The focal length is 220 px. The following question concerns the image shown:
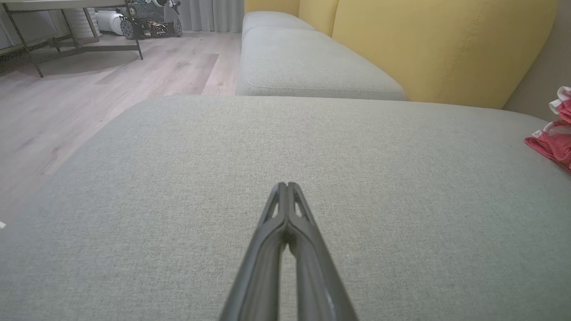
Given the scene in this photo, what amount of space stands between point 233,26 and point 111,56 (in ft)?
6.402

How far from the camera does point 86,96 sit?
1.257 meters

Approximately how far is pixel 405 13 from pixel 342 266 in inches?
37.81

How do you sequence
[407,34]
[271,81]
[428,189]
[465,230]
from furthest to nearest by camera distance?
[407,34], [271,81], [428,189], [465,230]

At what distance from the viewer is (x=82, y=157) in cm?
29.7

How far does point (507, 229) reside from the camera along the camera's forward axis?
0.238m

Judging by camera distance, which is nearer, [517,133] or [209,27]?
[517,133]

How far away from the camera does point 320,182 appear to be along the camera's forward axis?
0.876 feet

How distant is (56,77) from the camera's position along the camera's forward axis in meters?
1.444

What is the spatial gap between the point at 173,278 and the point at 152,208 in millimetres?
81

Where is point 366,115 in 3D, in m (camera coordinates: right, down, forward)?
(0.154, -0.103, 0.411)

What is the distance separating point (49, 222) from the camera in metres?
0.213

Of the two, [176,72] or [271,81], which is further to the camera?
[176,72]

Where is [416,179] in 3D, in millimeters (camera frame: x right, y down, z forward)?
(170, 13, 281)

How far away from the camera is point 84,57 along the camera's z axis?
1833 millimetres

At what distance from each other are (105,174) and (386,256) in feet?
1.102

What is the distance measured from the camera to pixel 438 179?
284 mm

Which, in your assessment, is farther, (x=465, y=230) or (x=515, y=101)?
(x=515, y=101)

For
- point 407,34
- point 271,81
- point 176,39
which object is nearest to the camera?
point 271,81

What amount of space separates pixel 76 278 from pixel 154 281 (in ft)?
0.225

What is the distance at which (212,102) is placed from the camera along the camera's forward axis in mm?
436

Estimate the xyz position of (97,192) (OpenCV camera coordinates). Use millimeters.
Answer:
(-215, 26, 242)

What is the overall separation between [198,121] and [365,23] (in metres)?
1.080
